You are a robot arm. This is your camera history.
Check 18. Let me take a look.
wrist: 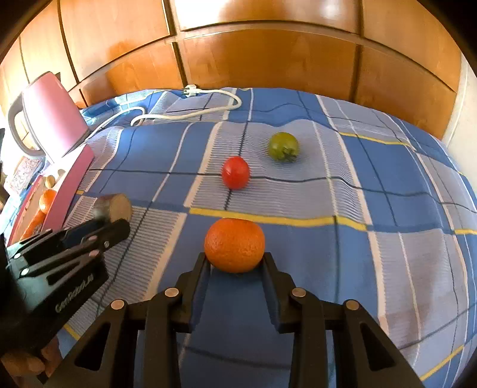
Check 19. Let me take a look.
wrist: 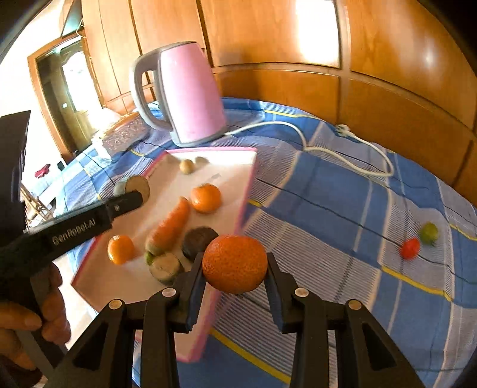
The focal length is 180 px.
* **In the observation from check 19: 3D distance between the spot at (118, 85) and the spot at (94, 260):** 1.064m
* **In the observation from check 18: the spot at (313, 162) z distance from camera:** 0.171m
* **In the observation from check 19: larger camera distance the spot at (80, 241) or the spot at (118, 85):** the spot at (118, 85)
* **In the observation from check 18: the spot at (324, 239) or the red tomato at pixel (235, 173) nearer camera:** the spot at (324, 239)
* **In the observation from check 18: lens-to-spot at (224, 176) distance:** 0.160m
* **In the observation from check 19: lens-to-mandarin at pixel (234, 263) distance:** 0.091m
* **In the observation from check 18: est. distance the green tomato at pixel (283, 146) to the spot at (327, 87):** 0.280m
